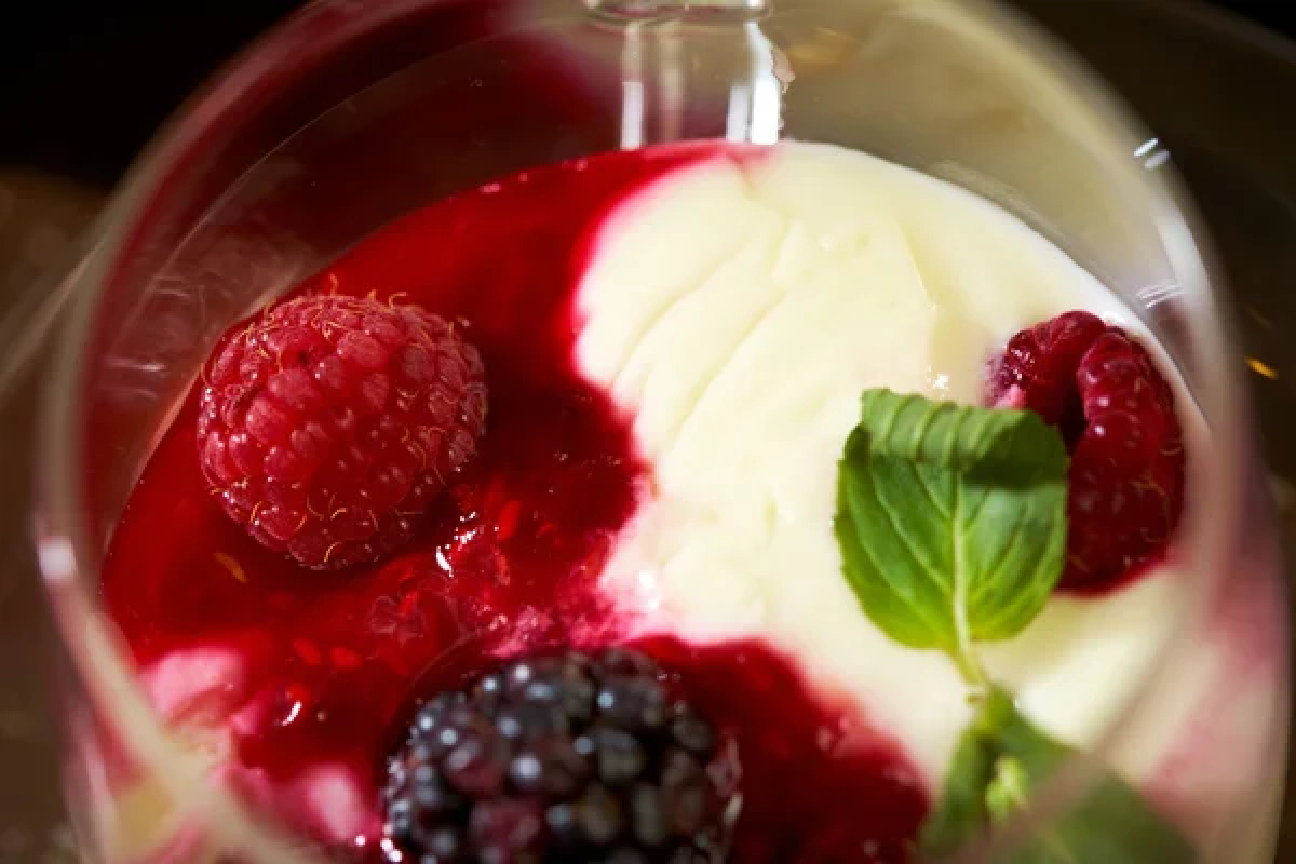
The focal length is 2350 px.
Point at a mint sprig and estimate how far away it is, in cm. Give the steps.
Position in the image: (973, 586)
Edge pixels: (903, 396), (1068, 862)
Size in pixels = √((1068 − 903)² + (862 − 396)²) = 494 px
True size ≈ 3.4 cm
Distance from the camera = focal length × true size ÷ size in pixels = 2350 × 3.4 ÷ 494 = 16.2 cm
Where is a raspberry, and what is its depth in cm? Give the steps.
Position in the image: (338, 424)
Edge pixels: (219, 491), (474, 348)
Size in pixels = √((474 − 219)² + (491 − 348)²) = 292 px
True size ≈ 2.1 cm
Distance from the camera = focal length × true size ÷ size in pixels = 2350 × 2.1 ÷ 292 = 16.9 cm
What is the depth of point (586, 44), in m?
0.207
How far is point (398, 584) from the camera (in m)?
0.172
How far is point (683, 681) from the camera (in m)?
0.162
